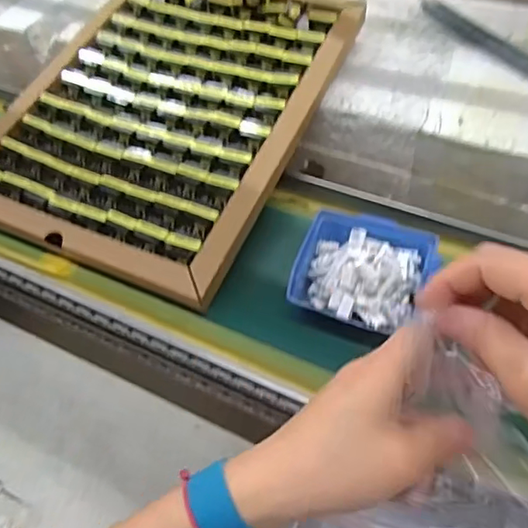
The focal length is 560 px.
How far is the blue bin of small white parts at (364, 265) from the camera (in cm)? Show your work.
Edge pixels: (307, 231), (437, 270)
Real size ≈ 10.9 cm
Apparent size = √((437 − 307)² + (270 − 231)²) = 136 px
Distance = focal length × real size ÷ apparent size = 560 × 10.9 ÷ 136 = 44.9 cm
